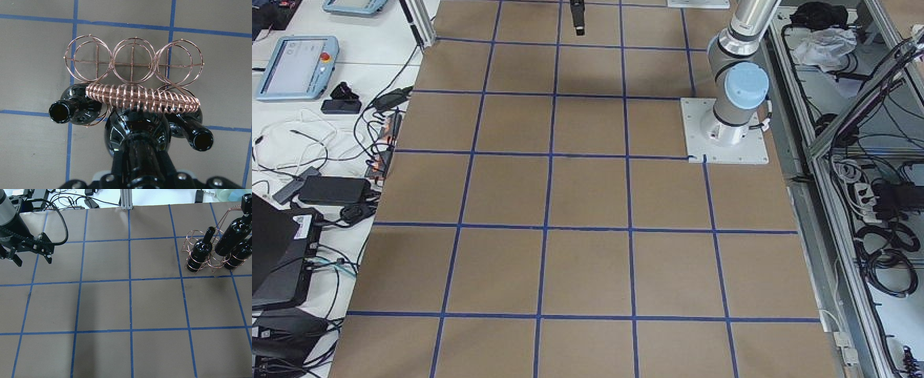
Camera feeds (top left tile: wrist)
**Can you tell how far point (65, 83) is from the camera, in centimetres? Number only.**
46.0

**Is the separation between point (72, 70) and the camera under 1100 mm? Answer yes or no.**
yes

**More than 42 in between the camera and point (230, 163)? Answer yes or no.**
no

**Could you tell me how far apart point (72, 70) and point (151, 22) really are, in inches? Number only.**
9.0

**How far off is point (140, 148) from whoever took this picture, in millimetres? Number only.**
145

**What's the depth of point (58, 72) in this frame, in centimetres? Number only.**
45.7

